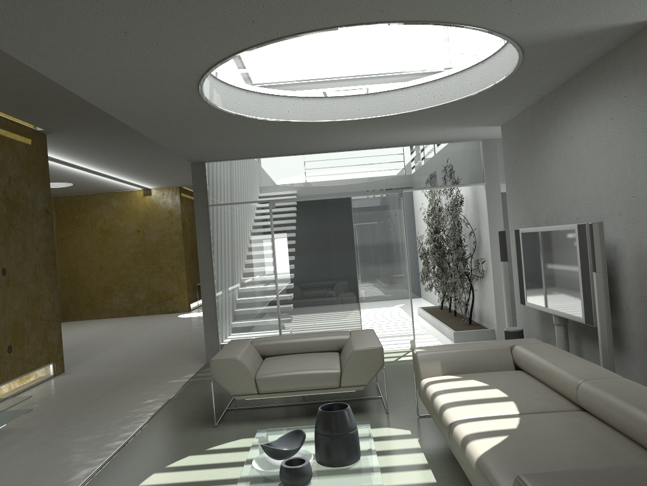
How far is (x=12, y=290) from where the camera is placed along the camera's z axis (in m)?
6.65

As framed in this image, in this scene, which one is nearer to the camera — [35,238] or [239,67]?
[239,67]

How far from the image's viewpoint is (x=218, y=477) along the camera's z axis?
3.67m

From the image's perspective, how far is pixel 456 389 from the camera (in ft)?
12.3

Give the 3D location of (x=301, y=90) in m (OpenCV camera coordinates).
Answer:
(-0.22, -1.48, 5.45)

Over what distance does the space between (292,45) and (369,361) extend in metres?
2.61

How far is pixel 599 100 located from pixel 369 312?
13.2 feet

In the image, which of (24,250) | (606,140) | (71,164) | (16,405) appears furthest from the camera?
(71,164)

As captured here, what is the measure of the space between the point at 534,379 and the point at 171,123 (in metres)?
3.76

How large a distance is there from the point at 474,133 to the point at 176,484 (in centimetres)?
531

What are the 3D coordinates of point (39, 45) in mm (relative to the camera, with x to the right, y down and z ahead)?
(-1592, -1104, 3142)

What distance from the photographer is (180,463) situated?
3.98 metres

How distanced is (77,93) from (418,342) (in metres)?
5.47

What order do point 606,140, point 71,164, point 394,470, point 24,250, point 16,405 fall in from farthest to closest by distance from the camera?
point 71,164 > point 24,250 > point 16,405 > point 606,140 > point 394,470

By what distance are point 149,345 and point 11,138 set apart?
410cm

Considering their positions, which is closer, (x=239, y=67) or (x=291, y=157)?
(x=239, y=67)

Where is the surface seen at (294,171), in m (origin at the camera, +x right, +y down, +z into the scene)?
(-0.38, -0.96, 7.50)

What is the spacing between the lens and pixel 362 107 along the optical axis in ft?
18.4

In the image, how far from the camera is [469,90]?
16.5 ft

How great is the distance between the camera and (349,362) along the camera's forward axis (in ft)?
15.5

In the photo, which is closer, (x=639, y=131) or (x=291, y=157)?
(x=639, y=131)

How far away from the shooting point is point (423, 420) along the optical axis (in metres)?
4.49

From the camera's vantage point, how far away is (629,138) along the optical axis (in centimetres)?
390
